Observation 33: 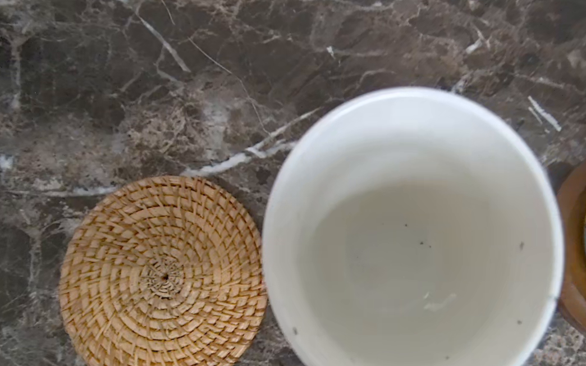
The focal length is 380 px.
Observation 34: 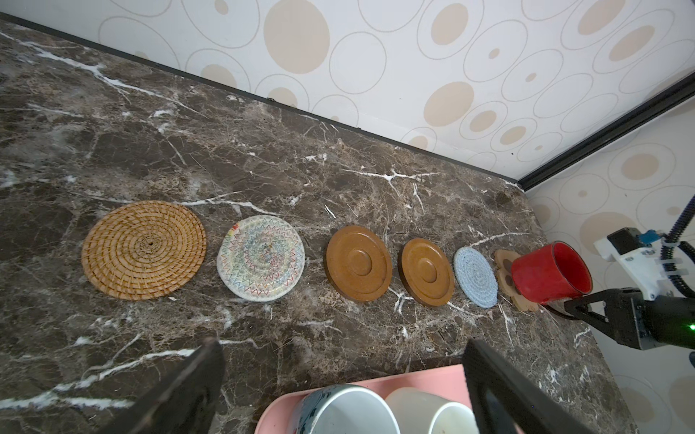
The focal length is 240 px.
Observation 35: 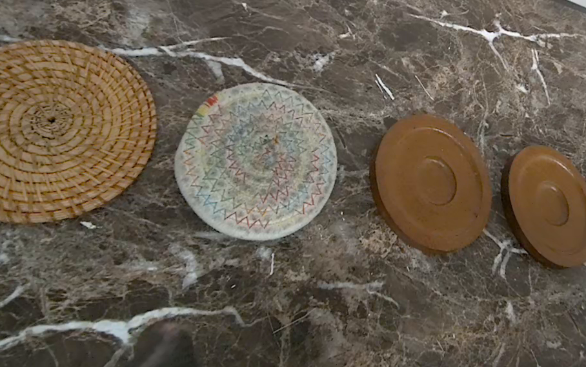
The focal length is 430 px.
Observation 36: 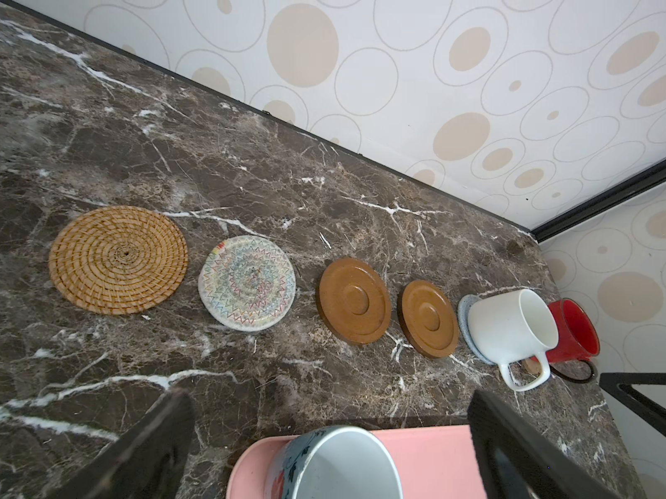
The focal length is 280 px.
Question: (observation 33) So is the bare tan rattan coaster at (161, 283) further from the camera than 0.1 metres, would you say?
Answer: yes

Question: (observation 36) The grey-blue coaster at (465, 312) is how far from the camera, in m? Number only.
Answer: 0.47

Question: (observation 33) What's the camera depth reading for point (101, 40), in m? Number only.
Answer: 0.26

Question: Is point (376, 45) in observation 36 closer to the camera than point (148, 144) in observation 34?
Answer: no

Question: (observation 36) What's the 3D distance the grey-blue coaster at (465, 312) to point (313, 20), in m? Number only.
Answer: 0.47

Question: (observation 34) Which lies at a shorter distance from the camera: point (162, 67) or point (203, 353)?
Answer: point (203, 353)

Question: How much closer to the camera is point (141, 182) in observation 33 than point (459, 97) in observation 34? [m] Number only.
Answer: 0.29

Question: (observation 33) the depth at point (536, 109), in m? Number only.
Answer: 0.20

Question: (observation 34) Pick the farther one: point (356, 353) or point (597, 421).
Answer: point (597, 421)

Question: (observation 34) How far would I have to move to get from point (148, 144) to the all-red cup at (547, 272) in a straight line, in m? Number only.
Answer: 0.63

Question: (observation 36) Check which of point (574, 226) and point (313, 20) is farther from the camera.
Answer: point (574, 226)

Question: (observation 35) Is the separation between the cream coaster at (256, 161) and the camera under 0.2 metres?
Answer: no

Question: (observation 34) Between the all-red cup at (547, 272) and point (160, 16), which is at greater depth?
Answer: all-red cup at (547, 272)

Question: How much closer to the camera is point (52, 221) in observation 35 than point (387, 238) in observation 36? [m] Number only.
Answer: 0.18

